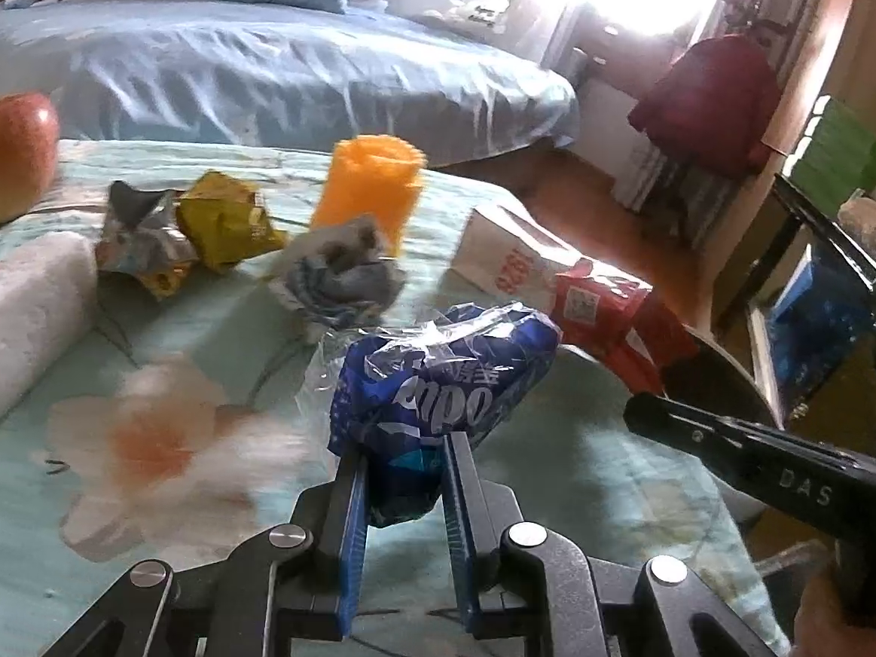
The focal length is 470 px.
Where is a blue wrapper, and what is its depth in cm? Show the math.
Location: (460, 372)
Edges: (362, 338), (482, 439)
Size in the image = sqrt((482 - 362)**2 + (439 - 338)**2) = 157 px
Physical size ~ 4.5 cm
Depth = focal length * physical size / size in the image = 470 * 4.5 / 157 = 13.5 cm
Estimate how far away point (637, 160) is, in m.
2.108
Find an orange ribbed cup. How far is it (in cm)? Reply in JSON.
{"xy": [372, 172], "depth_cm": 22.9}
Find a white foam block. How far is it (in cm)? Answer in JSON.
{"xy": [13, 348], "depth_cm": 13.3}
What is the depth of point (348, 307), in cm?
21.6
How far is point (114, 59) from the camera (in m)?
0.359
